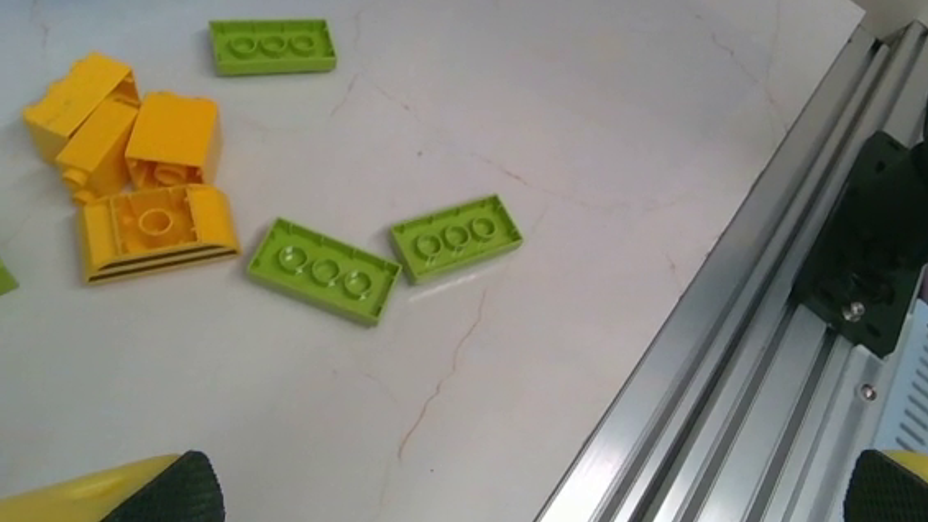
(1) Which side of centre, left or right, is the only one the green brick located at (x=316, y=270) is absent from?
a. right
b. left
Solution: a
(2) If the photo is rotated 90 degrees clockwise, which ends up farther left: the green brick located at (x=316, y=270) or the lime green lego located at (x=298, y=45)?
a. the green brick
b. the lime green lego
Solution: a
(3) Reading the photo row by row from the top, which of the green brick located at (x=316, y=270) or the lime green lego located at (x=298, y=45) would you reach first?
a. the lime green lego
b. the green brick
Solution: a
